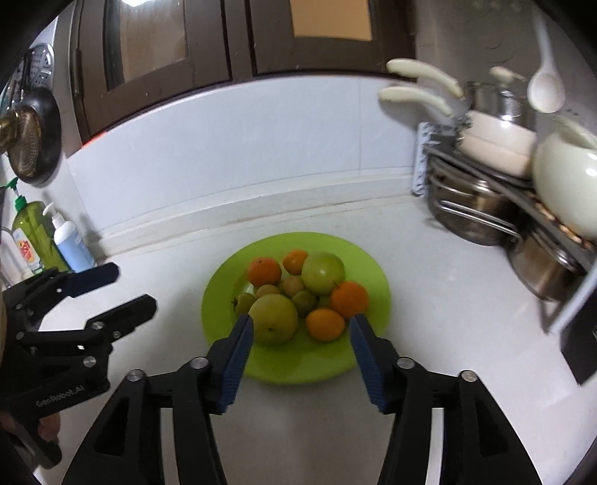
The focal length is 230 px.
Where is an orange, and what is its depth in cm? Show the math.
Position in the image: (325, 324)
Edge pixels: (311, 311), (338, 338)
Span in pixels = √((338 − 311)² + (338 − 311)²) = 38 px
Actual span ≈ 3.7 cm
Distance from the camera = focal length × actual span ÷ span in pixels = 230 × 3.7 ÷ 38 = 22.4 cm
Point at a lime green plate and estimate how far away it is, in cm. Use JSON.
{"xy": [373, 269], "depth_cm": 27.7}
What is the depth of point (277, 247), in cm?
33.1
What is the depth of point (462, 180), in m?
0.279
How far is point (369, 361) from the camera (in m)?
0.082
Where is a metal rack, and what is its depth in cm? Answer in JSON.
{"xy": [481, 175], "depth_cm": 25.2}
